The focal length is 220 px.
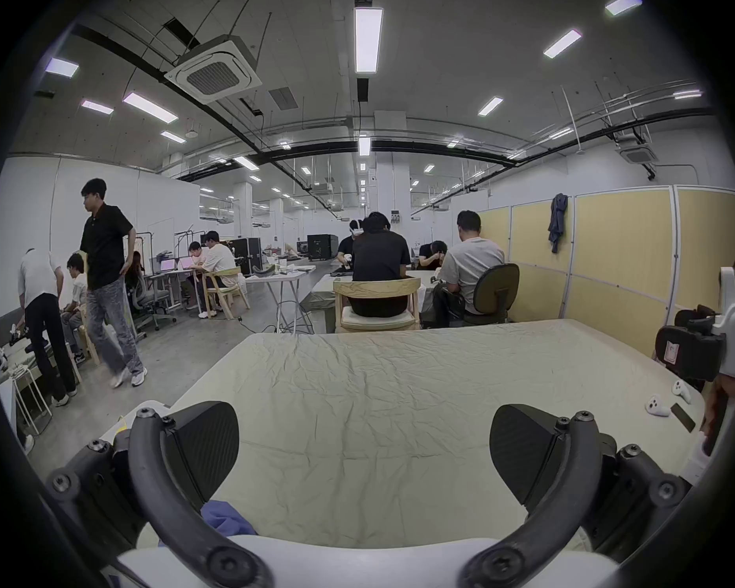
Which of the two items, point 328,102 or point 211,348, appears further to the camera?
point 328,102

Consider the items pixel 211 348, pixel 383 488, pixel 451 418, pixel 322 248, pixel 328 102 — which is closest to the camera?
pixel 383 488

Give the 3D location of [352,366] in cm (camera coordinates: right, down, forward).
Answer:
(-5.3, 26.5, 78.3)

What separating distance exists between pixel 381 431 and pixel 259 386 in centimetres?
42.2

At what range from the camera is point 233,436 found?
0.267 feet

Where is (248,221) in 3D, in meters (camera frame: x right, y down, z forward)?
(-4.013, -2.450, 6.612)

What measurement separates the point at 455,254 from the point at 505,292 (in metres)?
0.459

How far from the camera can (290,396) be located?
0.612 m

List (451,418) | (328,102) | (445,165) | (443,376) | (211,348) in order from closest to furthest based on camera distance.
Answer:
(451,418) < (443,376) < (211,348) < (328,102) < (445,165)

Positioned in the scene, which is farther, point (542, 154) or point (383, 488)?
point (542, 154)

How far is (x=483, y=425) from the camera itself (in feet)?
1.510

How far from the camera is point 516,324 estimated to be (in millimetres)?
1074

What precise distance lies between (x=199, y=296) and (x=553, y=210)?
4.397m

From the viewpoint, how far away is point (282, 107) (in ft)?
15.414

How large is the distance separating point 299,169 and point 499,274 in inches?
309.97

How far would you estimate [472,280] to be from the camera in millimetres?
1479

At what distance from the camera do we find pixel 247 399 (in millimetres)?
576

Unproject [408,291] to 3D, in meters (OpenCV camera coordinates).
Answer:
(0.233, -0.014, 1.247)

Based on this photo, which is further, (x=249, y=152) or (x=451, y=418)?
(x=249, y=152)

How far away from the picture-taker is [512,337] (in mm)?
934

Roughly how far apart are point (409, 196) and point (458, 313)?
18.133 ft

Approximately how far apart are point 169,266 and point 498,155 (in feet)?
30.262

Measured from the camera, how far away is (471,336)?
98.2 centimetres
